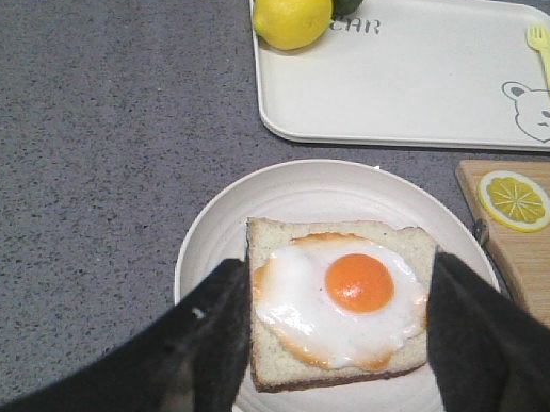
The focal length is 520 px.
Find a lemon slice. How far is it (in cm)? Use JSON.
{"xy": [511, 196], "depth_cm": 40.5}
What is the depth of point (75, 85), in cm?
42.2
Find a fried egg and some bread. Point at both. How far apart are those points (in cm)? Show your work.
Fried egg: pixel (342, 301), depth: about 30.5 cm
Bread: pixel (278, 371), depth: about 27.8 cm
Offset across the image: about 4.5 cm
Depth offset = 30.5 - 27.8 = 2.7 cm
Distance = sqrt(offset across the image^2 + depth offset^2) = sqrt(4.5^2 + 2.7^2) = 5.2 cm
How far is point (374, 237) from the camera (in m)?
0.348
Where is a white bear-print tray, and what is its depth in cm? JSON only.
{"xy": [420, 68], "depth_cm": 54.1}
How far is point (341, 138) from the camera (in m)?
0.427
